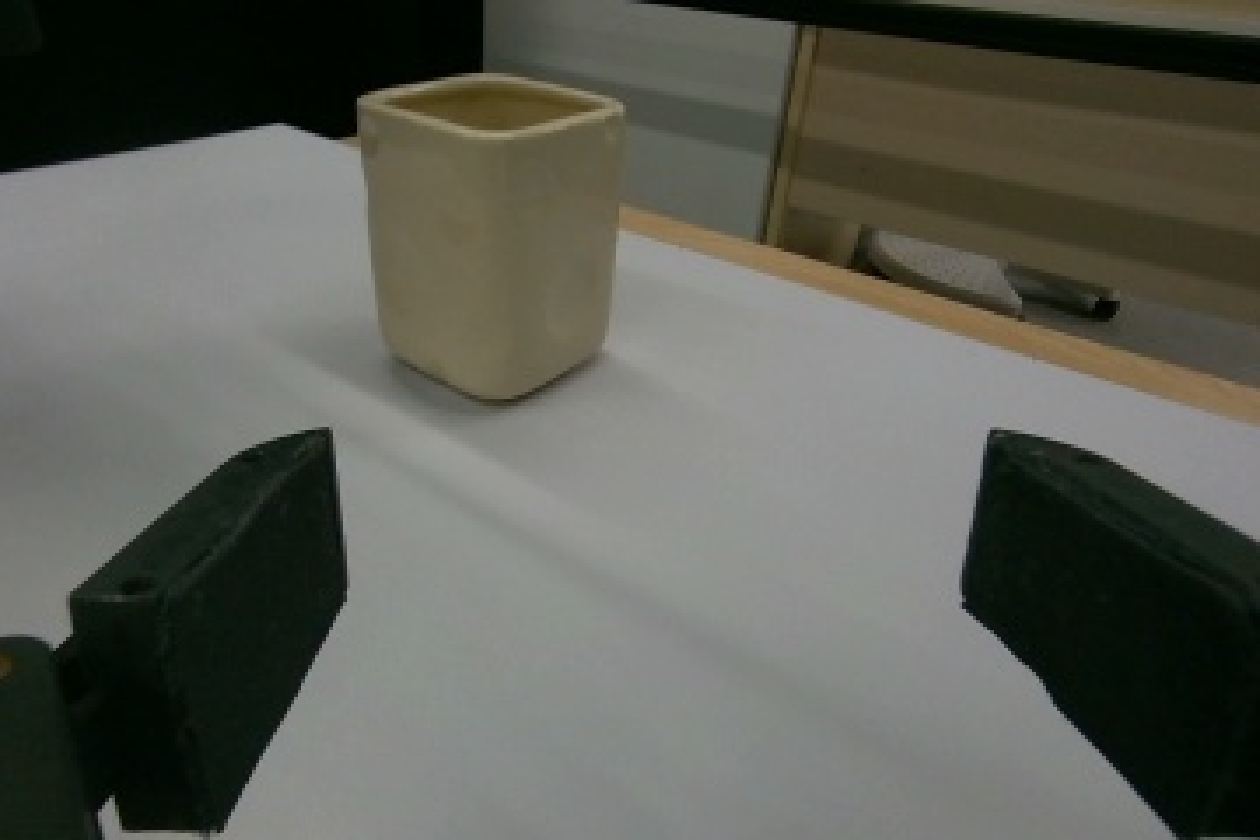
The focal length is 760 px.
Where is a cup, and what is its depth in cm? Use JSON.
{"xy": [495, 225], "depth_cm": 25.6}
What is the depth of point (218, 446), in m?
0.274
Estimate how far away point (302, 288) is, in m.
0.390
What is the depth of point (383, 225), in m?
0.287
